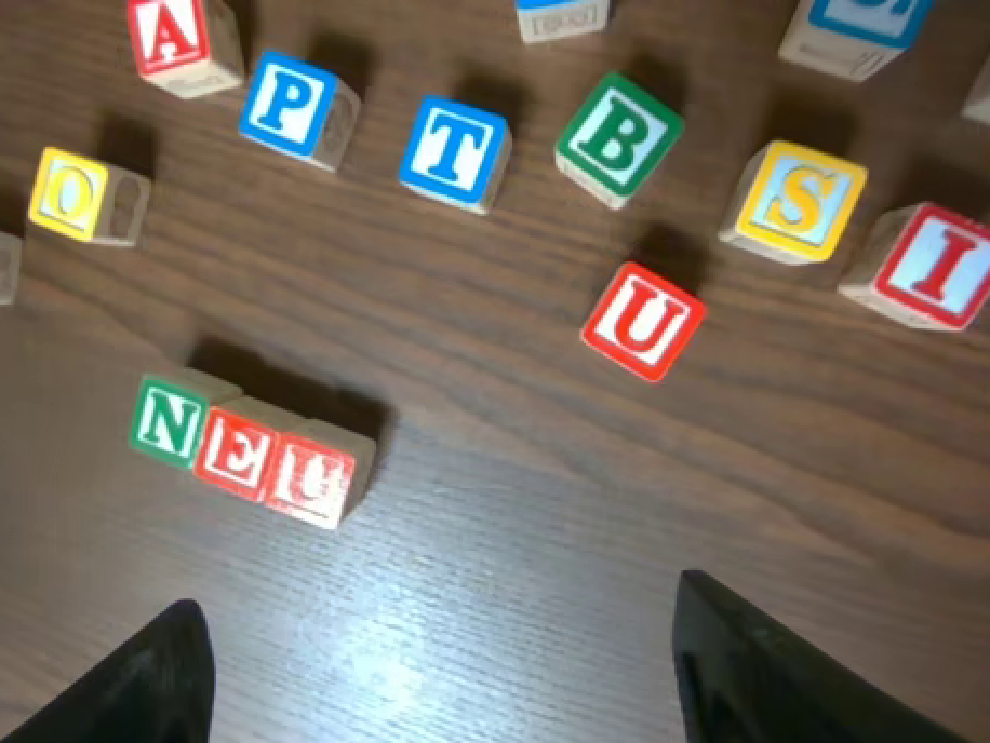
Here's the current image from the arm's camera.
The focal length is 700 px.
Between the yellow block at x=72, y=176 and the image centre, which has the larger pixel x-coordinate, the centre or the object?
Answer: the centre
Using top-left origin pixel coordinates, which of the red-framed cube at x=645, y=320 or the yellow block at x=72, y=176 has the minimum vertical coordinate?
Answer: the yellow block
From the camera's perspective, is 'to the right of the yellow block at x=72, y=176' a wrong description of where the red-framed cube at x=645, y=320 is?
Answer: no
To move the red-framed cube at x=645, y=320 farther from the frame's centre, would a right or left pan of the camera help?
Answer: left
